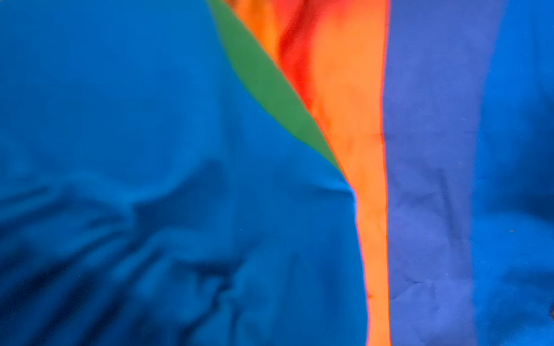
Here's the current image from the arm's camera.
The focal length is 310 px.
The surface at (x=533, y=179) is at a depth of 20cm.
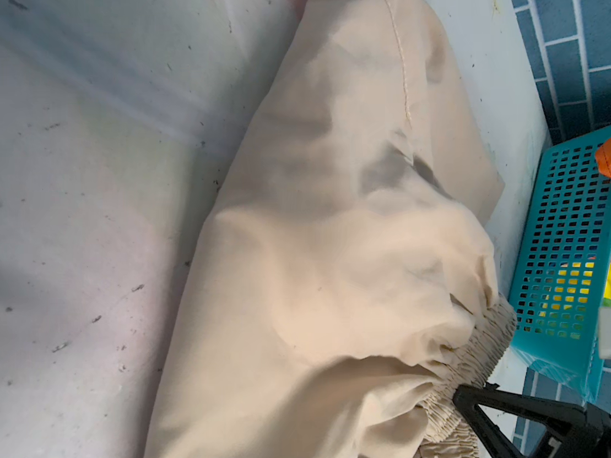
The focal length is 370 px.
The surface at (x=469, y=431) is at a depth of 24cm.
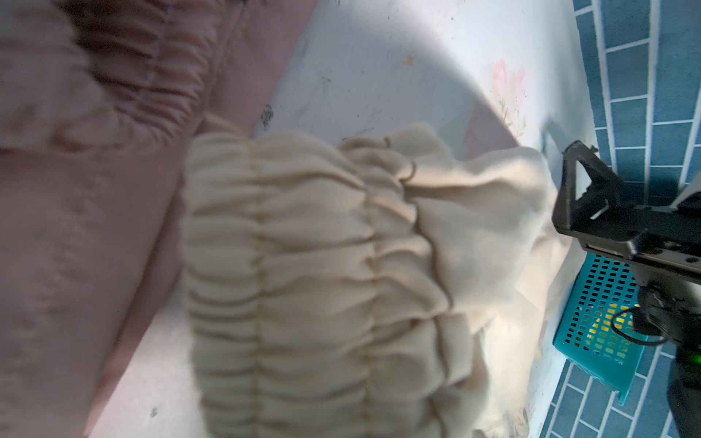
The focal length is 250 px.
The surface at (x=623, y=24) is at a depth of 27cm.
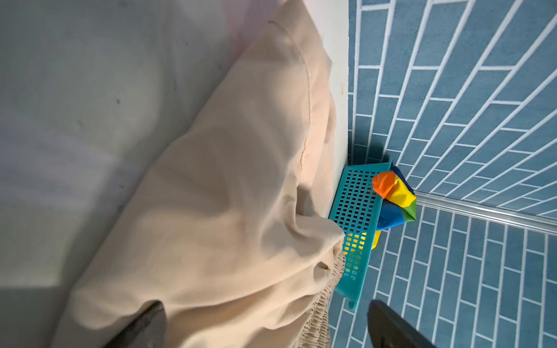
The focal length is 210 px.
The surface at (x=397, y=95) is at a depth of 42cm.
